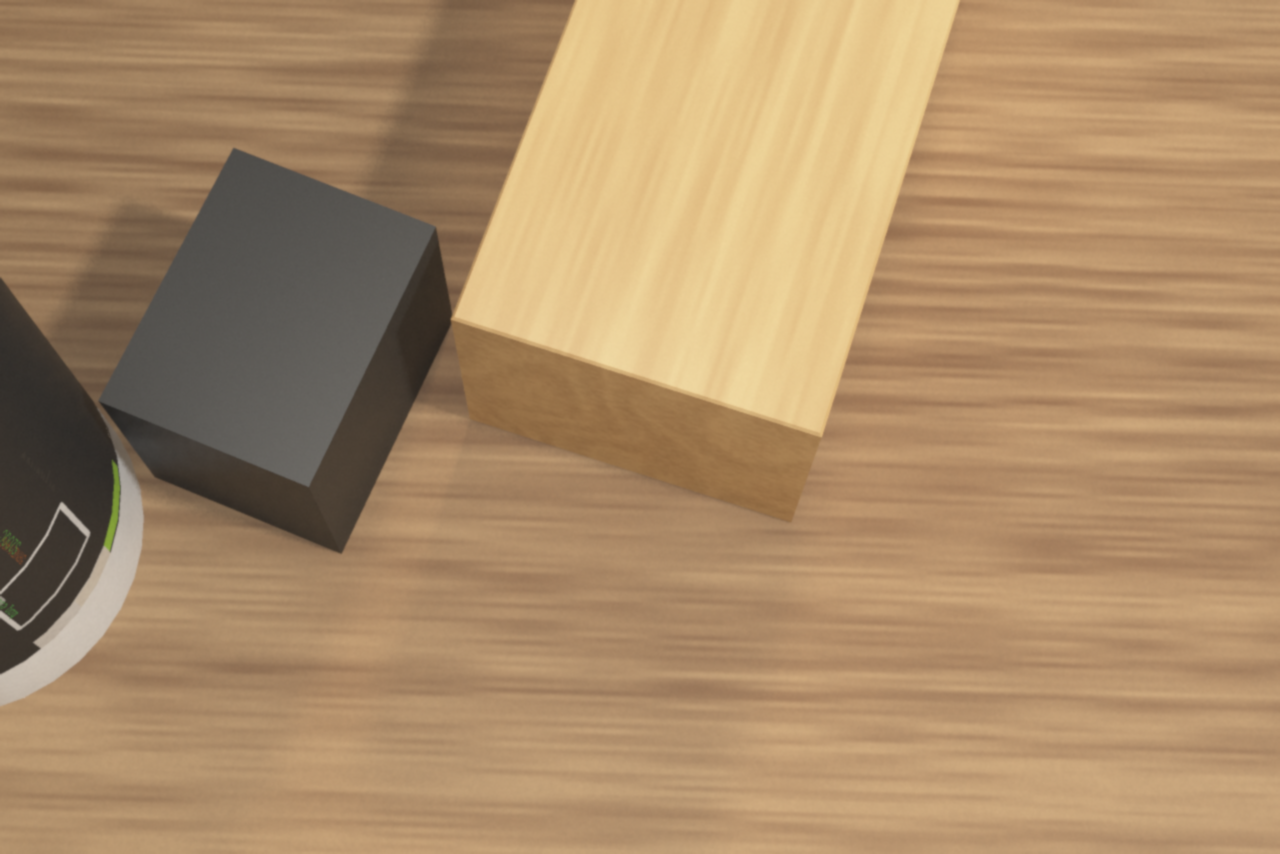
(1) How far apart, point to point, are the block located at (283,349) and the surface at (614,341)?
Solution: 1.8 inches.
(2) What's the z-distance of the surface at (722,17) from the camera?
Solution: 10.8 inches.
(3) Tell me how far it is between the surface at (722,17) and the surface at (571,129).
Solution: 1.1 inches.
